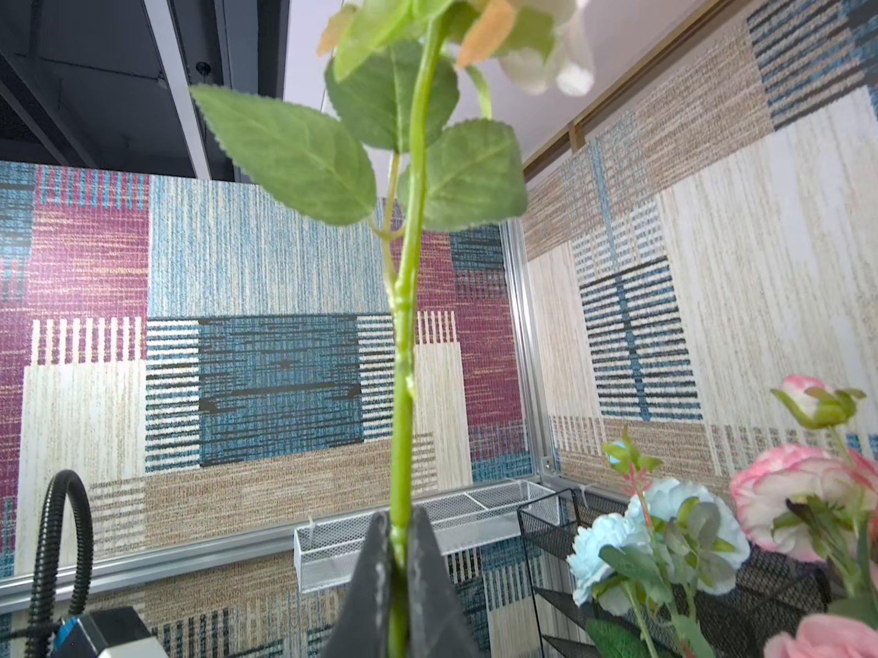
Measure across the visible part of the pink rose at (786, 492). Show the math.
Real size ≈ 7.3 cm
Edge pixels: (765, 549), (805, 445)
Apparent size = sqrt((805 - 765)^2 + (549 - 445)^2) = 111 px
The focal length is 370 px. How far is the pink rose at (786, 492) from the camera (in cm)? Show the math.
Depth = focal length * real size / apparent size = 370 * 7.3 / 111 = 24.3 cm
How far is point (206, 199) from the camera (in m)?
0.613
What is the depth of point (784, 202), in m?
0.396
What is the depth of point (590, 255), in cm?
63.3
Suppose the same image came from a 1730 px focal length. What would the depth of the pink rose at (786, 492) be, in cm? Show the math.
Depth = focal length * real size / apparent size = 1730 * 7.3 / 111 = 113.8 cm
